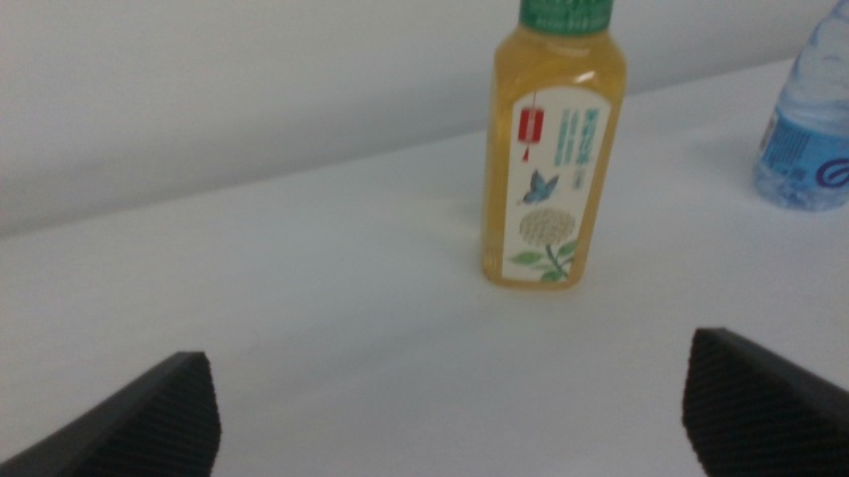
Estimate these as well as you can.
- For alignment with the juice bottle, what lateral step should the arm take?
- 58 millimetres to the right
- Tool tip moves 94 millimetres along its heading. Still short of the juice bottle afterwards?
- Yes
